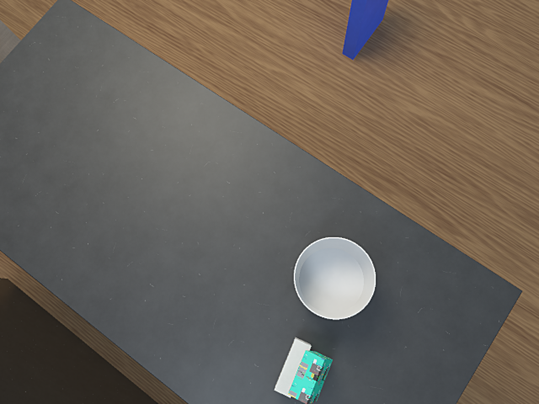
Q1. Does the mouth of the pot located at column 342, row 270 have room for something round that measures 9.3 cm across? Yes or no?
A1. Yes.

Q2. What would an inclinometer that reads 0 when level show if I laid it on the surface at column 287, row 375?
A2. 0 degrees.

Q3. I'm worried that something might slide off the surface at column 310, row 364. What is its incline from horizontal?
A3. 16 degrees.

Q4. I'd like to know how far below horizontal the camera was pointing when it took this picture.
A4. 76 degrees.

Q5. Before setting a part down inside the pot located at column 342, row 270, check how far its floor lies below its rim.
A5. 9.2 cm.

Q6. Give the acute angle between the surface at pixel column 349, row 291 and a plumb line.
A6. 90 degrees.

